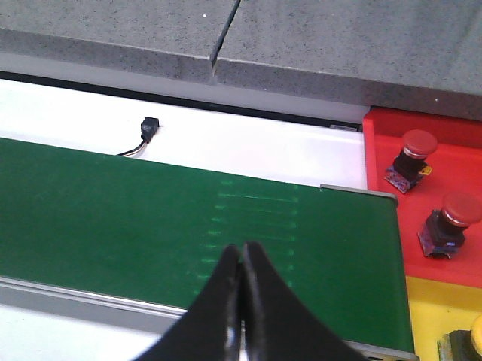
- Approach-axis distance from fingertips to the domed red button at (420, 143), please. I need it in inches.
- around 12.1 inches
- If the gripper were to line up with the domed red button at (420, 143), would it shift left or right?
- right
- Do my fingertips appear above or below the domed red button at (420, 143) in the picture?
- below
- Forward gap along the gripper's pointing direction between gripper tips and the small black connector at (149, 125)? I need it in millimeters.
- around 410 millimeters
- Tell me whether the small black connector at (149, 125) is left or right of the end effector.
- left
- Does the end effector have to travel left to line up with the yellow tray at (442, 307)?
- no
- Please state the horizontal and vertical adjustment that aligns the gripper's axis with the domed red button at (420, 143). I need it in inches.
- 7.8 inches right / 1.8 inches down
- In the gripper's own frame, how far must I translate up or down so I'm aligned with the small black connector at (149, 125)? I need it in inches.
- 2.0 inches down
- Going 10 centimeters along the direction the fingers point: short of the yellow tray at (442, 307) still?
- yes
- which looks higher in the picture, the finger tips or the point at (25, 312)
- the finger tips
